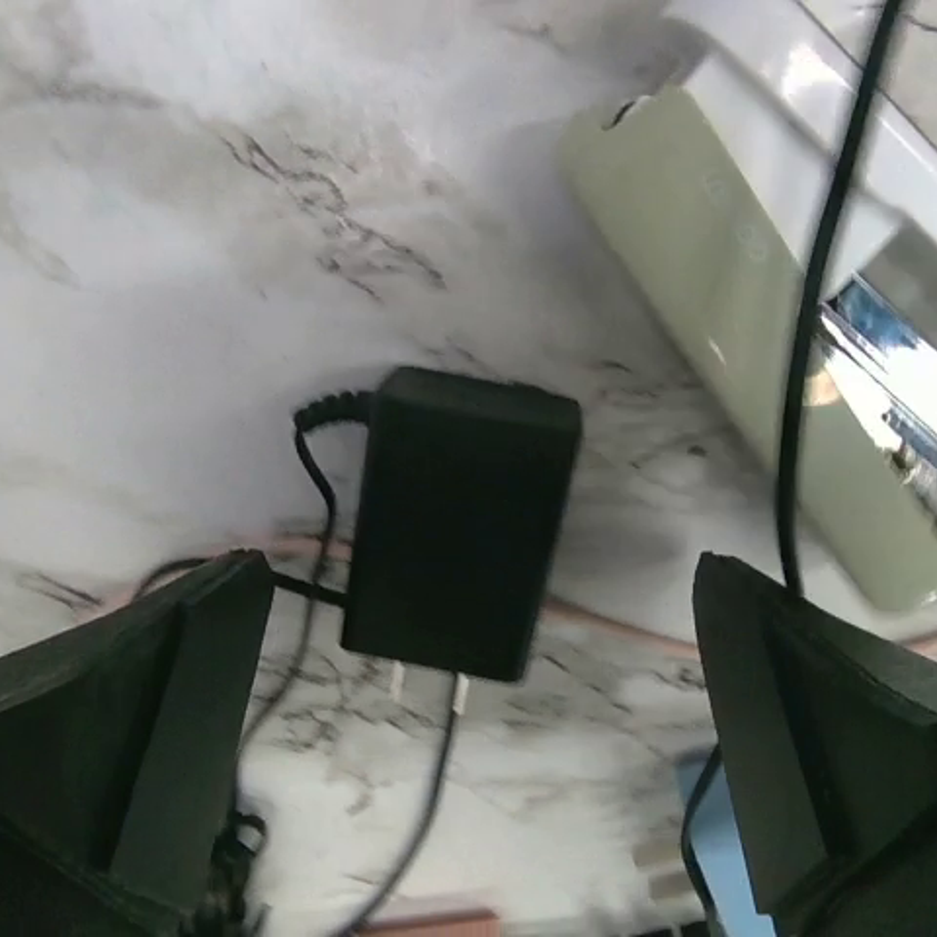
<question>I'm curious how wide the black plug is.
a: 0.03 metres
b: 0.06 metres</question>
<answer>a: 0.03 metres</answer>
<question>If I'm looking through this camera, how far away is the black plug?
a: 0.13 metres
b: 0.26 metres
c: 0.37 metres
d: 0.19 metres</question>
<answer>a: 0.13 metres</answer>
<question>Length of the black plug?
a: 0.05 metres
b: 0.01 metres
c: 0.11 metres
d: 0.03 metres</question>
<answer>a: 0.05 metres</answer>
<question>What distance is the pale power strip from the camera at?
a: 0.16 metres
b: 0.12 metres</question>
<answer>b: 0.12 metres</answer>
